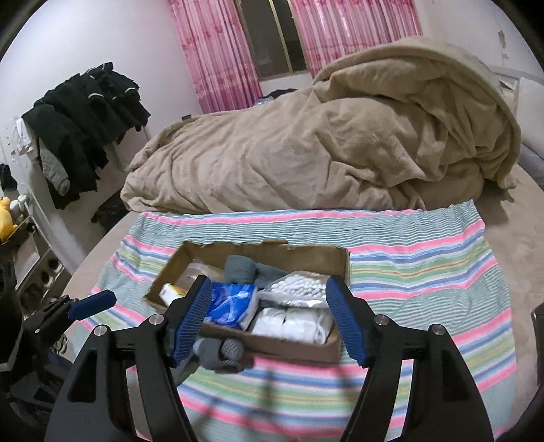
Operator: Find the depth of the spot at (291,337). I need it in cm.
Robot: About 19.5 cm
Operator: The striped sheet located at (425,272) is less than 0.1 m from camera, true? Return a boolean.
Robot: False
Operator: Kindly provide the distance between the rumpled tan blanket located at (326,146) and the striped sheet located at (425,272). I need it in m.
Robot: About 0.274 m
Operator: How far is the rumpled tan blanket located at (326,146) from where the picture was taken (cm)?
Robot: About 35.6 cm
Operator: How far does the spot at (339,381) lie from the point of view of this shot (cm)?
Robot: About 16.8 cm
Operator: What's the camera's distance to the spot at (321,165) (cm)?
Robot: About 35.8 cm
